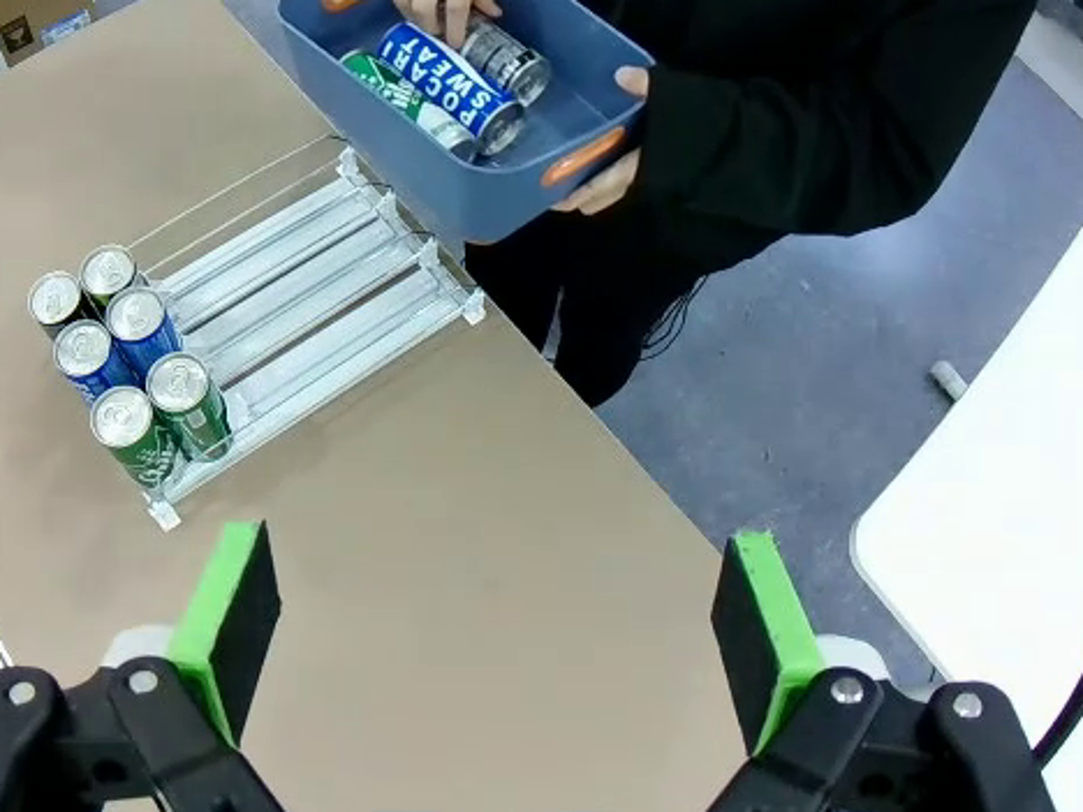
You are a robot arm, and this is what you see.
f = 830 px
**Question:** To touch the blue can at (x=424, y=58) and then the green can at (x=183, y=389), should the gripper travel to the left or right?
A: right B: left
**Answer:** B

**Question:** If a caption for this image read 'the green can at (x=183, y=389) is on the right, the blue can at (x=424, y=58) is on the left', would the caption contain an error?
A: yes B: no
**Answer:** A

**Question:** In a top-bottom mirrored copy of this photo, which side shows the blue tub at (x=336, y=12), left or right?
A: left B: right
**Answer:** A

